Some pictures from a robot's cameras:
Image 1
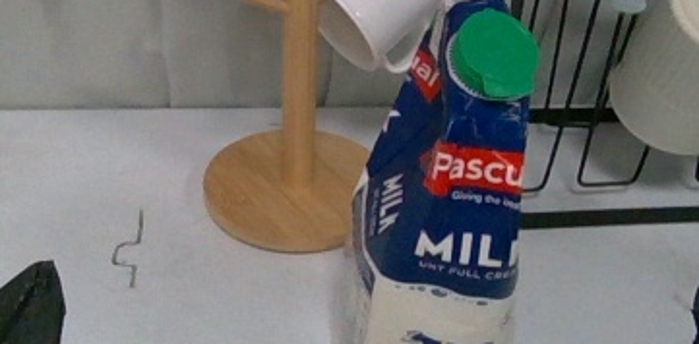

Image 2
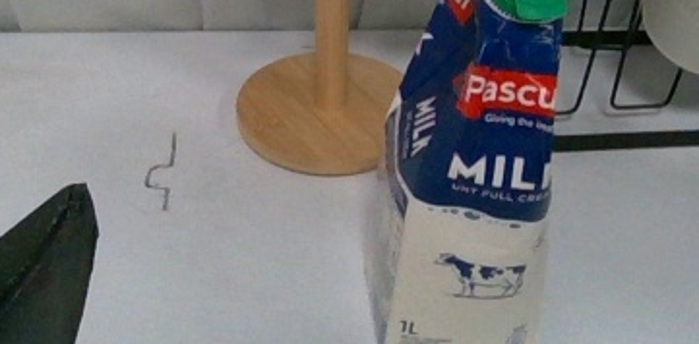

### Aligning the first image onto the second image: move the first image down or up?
up

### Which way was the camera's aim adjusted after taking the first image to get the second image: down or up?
down

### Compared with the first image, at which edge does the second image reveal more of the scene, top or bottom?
bottom

